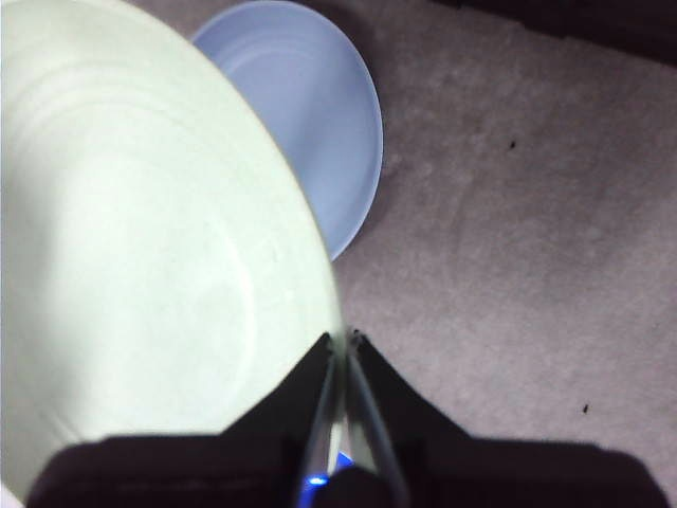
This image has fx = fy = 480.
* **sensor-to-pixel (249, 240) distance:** 15.2cm
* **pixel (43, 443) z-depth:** 18.3cm
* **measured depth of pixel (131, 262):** 17.0cm
